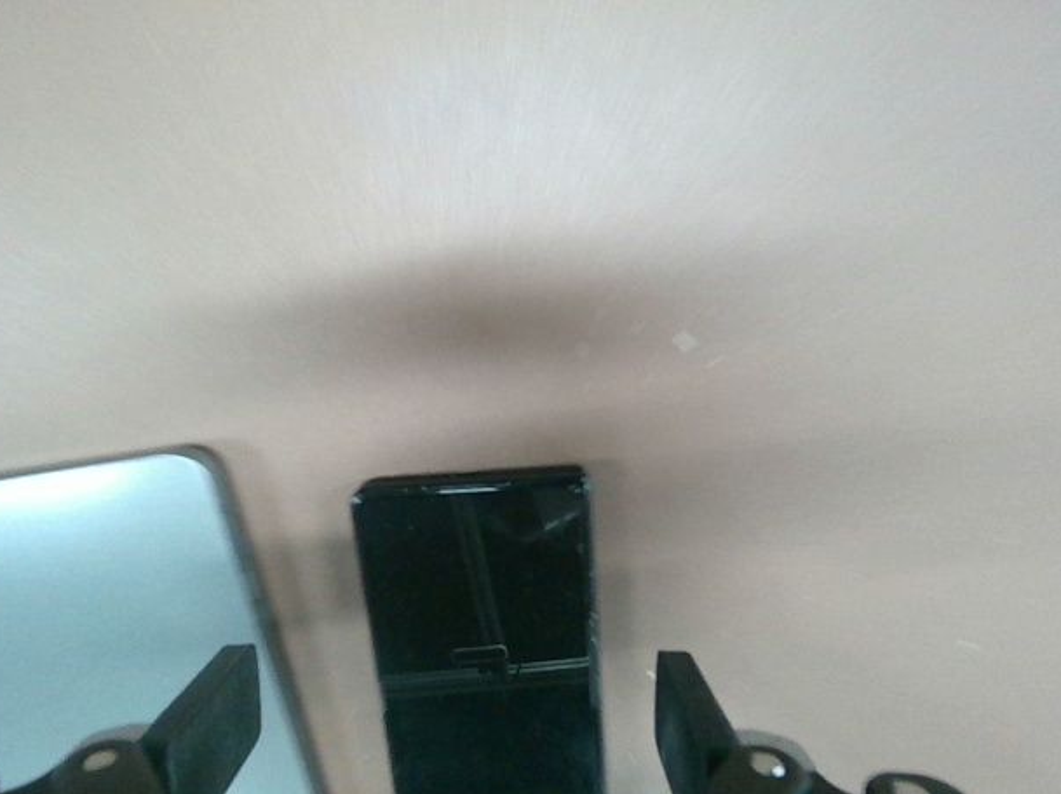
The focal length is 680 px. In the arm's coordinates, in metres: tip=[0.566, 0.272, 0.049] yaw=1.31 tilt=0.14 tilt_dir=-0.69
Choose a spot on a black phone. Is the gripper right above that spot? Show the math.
Black phone: pixel (476, 565)
Where the gripper would land: (478, 597)
Gap right in the picture ≈ 0.000 m
Gap up in the picture ≈ 0.010 m
Picture right, in the arm's axes = (cos(yaw), sin(yaw)) = (cos(1.31), sin(1.31)) = (0.258, 0.966)
Picture up, in the arm's axes = (-sin(yaw), cos(yaw)) = (-0.966, 0.258)
Move = gap right × picture right + gap up × picture up = 0.000 × (0.258, 0.966) + 0.010 × (-0.966, 0.258) = (-0.010, 0.003) m
Target = tip + move = (0.566, 0.272) + (-0.010, 0.003) = (0.556, 0.275) m
Length of the move = √((-0.010)² + 0.003²) = 0.010 m
Lined up (within 0.02 m)? 0.010 < 0.02, so yes
